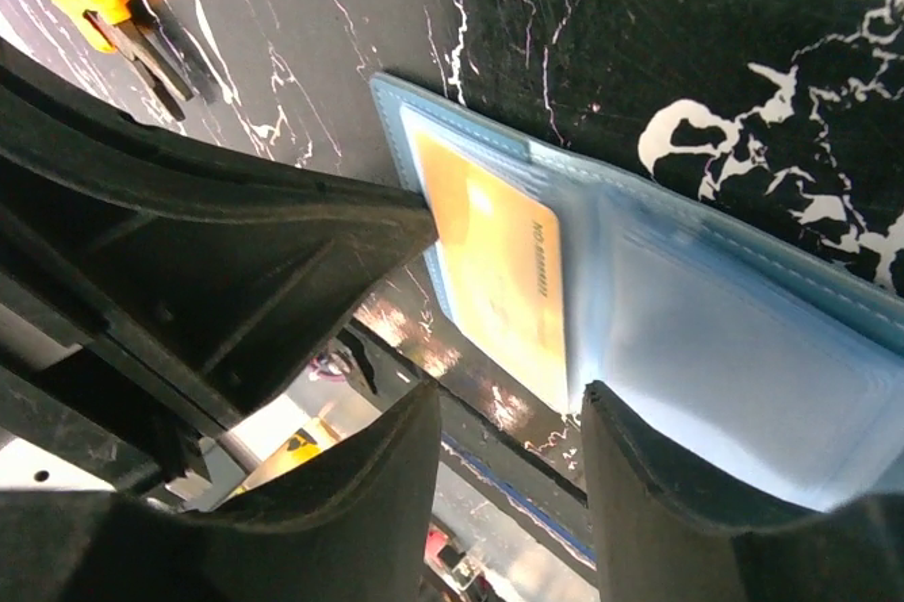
Query: Does the card holder at pixel [808, 380] sit on the left-hand side of the gripper in this picture?
(a) Yes (b) No
Result: (b) No
Query: Please estimate how far the thin orange-tan credit card lies ahead of the gripper tips along its pointing axis.
(a) 35 mm (b) 18 mm
Result: (a) 35 mm
Query: Looking at the image, how far left or right of the fingertips is the thin orange-tan credit card?
Result: Left by 3 mm.
